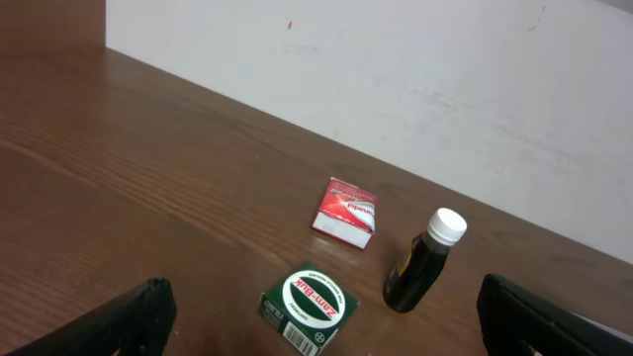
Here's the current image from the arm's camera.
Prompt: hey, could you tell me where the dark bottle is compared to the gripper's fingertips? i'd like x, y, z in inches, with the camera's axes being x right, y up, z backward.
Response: [3.5, -2.3, -8.1]

